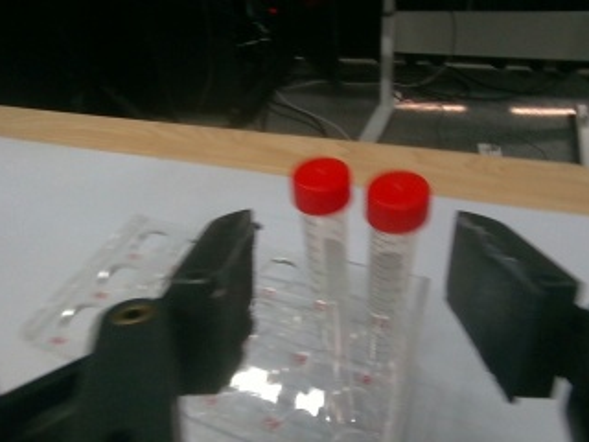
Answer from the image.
Prompt: Determine the physical width of the red cap at [398, 190]. In centimeters, please.
Response: 1.8 centimeters

